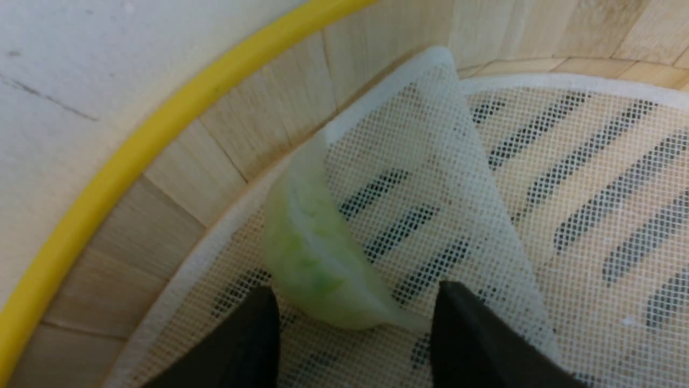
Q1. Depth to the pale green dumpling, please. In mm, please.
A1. 122 millimeters

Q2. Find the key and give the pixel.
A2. can't see any key

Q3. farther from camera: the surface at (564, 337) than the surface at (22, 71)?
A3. yep

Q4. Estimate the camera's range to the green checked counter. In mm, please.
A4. no green checked counter in view

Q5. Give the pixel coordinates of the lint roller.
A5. can't see any lint roller

